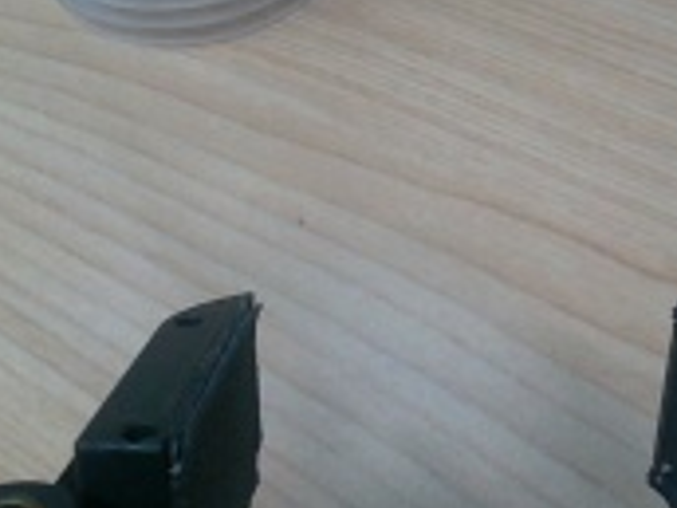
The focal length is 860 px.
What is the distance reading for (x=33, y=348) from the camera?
0.494ft

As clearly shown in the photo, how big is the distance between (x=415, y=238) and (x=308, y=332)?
0.092 ft

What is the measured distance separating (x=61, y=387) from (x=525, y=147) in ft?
0.326

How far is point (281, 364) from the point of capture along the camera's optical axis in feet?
0.478

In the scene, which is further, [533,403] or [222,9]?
[222,9]

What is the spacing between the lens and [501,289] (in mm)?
153

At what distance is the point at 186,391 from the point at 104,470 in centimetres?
1.2

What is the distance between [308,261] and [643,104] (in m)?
0.079

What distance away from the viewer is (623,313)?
0.486 ft

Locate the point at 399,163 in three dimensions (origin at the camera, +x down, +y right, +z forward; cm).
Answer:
(-1.8, 1.2, 17.3)

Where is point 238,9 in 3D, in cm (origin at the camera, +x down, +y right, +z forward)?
(-5.3, -2.2, 19.4)

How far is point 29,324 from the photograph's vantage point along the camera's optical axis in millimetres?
154

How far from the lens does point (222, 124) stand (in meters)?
0.182

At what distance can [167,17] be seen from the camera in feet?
0.631

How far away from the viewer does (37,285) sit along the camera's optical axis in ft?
0.521

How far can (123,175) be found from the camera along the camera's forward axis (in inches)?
6.87

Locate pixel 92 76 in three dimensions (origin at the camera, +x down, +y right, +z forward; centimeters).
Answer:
(-3.8, -5.4, 19.3)

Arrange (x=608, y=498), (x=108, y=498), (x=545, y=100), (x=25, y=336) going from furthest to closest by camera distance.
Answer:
(x=545, y=100) > (x=25, y=336) > (x=608, y=498) > (x=108, y=498)

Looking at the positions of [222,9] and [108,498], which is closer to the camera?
[108,498]

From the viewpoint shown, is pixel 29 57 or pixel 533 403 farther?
pixel 29 57

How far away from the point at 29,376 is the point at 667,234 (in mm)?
117

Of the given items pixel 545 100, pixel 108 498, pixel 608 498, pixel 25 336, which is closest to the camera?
pixel 108 498

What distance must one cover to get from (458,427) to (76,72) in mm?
117
